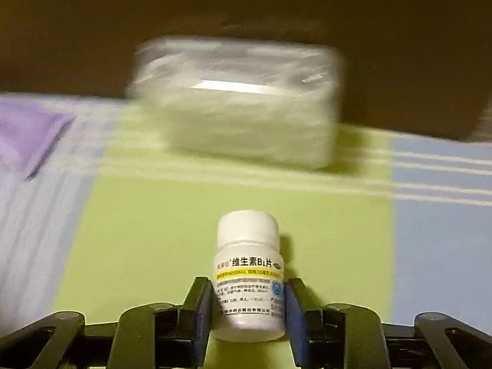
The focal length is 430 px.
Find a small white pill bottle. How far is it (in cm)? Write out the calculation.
Location: (247, 264)
Endpoints: (249, 210), (249, 341)
Size in pixels = 341 - 210 = 131 px
True size ~ 4.5 cm
Depth = focal length * true size / size in pixels = 430 * 4.5 / 131 = 14.8 cm
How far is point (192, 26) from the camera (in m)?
0.173
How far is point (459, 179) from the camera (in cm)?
18.9
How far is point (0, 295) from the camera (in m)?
0.185
